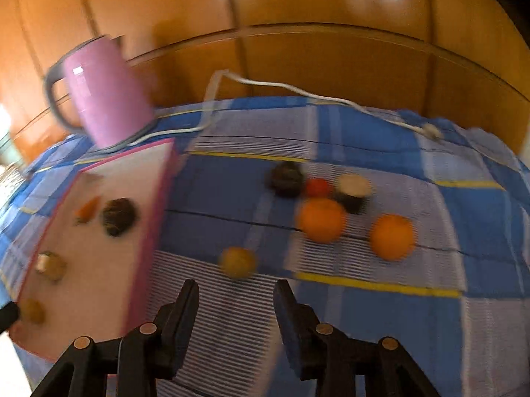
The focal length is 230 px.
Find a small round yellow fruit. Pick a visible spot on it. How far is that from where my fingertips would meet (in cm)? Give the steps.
Where the fingertips would meet: pixel (237, 287), depth: about 12.9 cm
Small round yellow fruit: pixel (237, 260), depth: about 16.5 cm
Forward = object depth - fingertip depth = 16.5 - 12.9 = 3.6 cm
Right of the fingertips: about 0.0 cm
Down from the fingertips: about -1.0 cm
Total distance = sqrt(forward^2 + right^2 + down^2) = sqrt(3.6^2 + 0.0^2 + (-1.0)^2) = 3.7 cm
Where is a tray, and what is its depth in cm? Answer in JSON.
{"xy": [99, 299], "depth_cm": 17.9}
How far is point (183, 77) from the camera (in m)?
0.430
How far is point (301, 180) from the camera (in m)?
0.216
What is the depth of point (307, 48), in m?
0.310
